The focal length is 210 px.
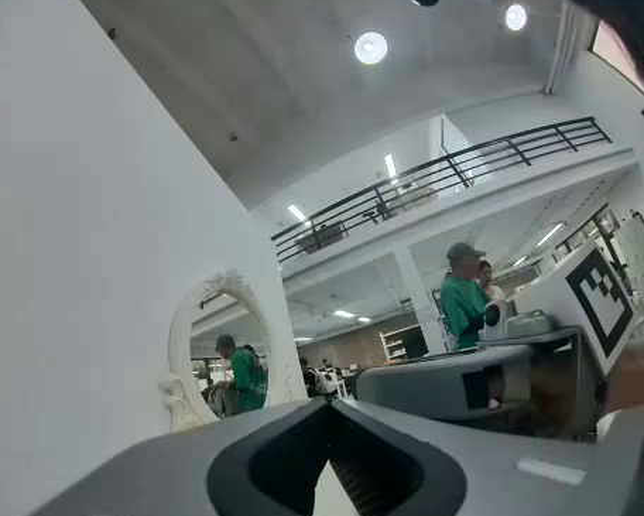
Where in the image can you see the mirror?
(223, 339)

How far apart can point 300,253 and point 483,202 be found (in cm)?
327.3

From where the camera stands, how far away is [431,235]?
3048 mm

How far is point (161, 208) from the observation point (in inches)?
30.81

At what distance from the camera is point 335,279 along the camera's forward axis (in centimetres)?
379.8

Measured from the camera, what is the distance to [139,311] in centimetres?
53.0

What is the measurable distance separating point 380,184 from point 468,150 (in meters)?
1.78

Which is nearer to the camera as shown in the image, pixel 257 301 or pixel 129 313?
pixel 129 313

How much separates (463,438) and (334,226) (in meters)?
4.09

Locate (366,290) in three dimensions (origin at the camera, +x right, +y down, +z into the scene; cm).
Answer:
(102.9, 73.7, 480.8)

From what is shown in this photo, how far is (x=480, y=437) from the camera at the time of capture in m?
0.05

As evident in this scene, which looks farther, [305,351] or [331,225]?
[305,351]

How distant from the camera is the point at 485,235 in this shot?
10.967 feet

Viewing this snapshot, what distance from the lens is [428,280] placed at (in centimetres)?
444.9

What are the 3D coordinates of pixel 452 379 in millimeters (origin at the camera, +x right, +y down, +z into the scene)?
(65, 58, 84)

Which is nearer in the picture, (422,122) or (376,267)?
(376,267)

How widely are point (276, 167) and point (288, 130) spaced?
2.903 ft

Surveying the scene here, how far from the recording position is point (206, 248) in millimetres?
946
